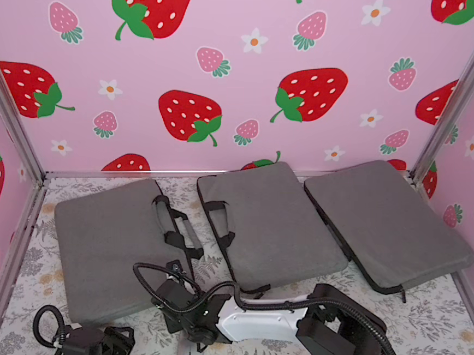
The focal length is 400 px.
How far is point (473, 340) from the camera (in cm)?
90.7
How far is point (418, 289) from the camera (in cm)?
98.6
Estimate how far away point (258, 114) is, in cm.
112.2
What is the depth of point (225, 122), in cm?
114.4
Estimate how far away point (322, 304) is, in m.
0.554
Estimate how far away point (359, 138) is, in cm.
117.5
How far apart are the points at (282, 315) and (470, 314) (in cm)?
66.4
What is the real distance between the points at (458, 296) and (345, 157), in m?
0.496
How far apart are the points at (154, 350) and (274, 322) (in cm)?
40.0
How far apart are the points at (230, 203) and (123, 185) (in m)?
0.340
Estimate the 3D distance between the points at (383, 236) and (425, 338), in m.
0.276
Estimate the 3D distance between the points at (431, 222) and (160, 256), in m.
0.766
